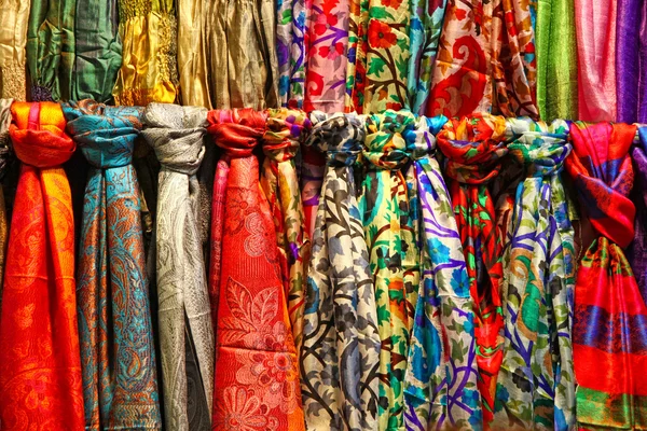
**What distance is the knotted scarf at (112,275) from the camera at? Give it in meters.**
1.88 m.

